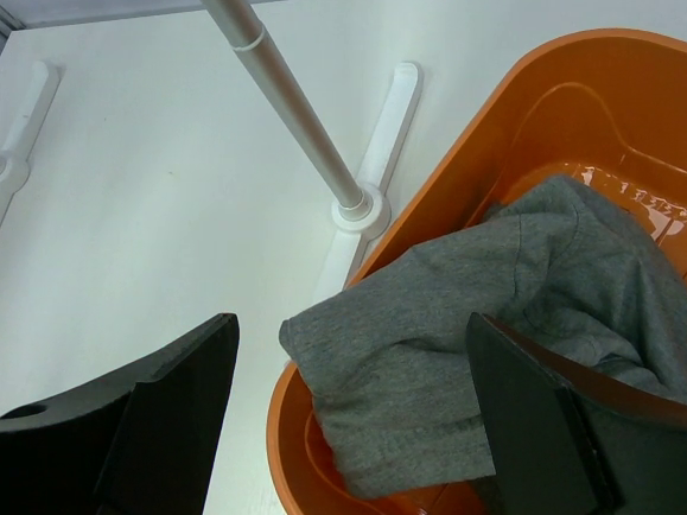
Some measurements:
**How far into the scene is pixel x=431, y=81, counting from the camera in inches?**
21.0

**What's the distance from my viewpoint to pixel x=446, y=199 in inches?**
13.3

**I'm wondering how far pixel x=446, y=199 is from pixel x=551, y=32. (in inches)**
12.4

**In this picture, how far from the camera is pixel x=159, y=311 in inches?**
20.7

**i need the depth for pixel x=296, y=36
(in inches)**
24.2

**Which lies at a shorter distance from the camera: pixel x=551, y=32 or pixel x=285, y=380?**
pixel x=285, y=380

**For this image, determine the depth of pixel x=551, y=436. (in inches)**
3.4

